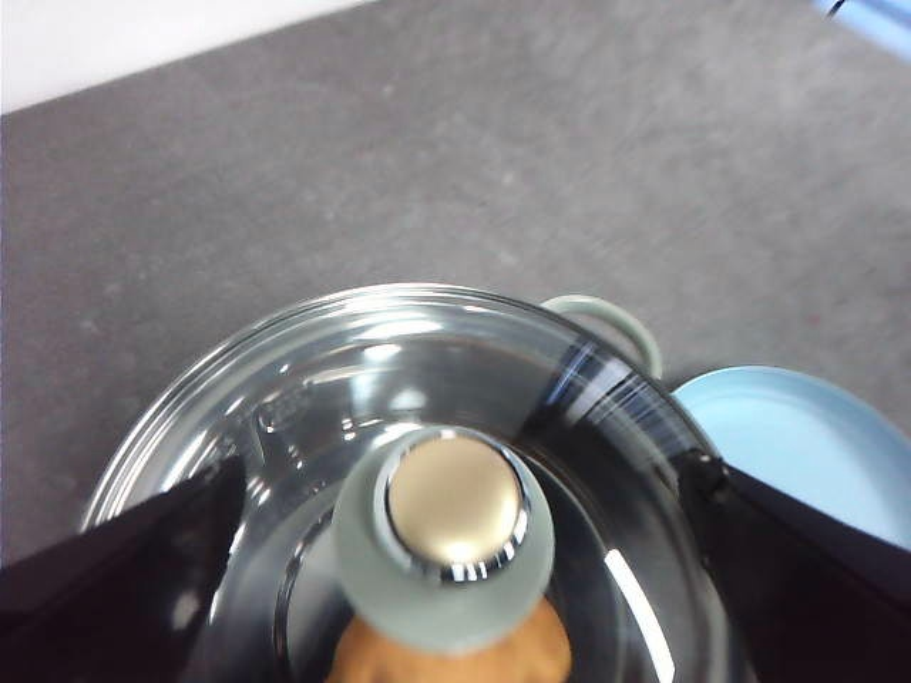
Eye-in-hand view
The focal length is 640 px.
To set a cup at the far right of the pair in the image, next to which object should it go, the orange-brown potato located at column 533, row 655 or the lid located at column 352, row 383? Return JSON.
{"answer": "the orange-brown potato"}
Which side of the lid located at column 352, row 383, left or right as the camera sees it, would you poke so that it slides farther from the orange-brown potato located at column 533, row 655? Return JSON.
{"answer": "right"}
